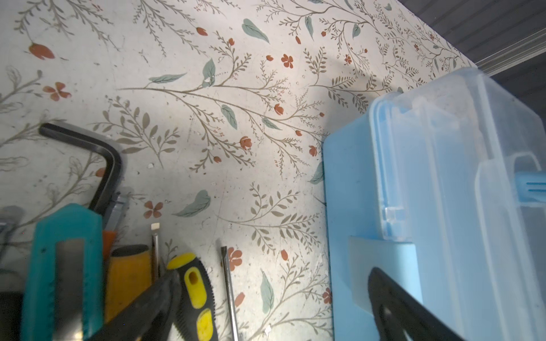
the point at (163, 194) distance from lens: 141mm
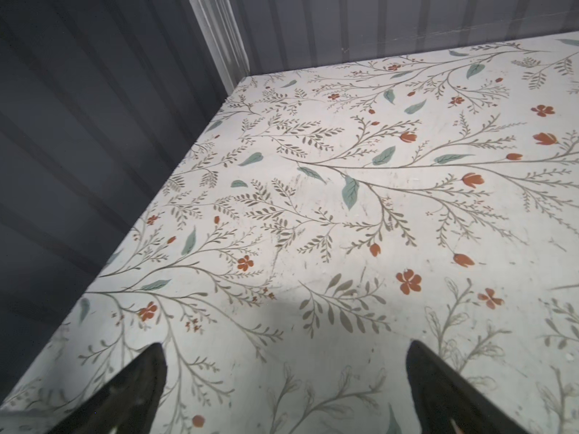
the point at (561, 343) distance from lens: 133mm
